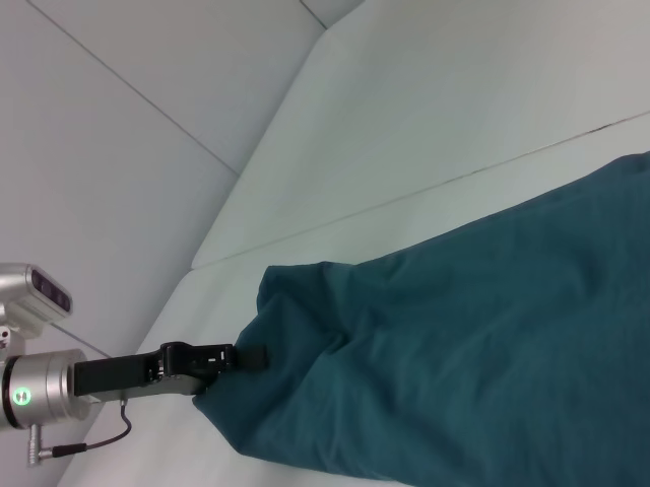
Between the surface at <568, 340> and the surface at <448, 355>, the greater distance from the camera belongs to the surface at <448, 355>.
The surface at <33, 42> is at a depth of 90.1cm.
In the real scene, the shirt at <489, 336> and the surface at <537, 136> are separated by 18.6cm, point to point.
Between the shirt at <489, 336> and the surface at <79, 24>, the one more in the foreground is the shirt at <489, 336>.
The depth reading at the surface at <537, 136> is 49.7cm.
